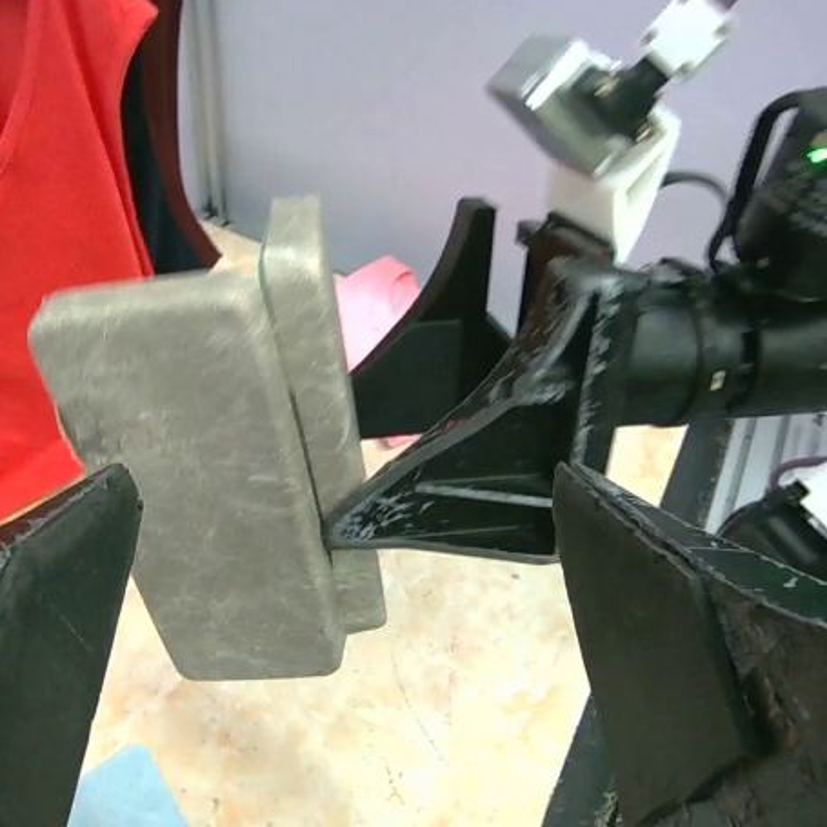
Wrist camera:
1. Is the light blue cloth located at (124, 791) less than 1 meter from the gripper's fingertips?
yes
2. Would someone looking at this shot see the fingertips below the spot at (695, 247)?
yes
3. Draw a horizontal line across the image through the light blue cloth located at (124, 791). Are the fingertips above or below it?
above
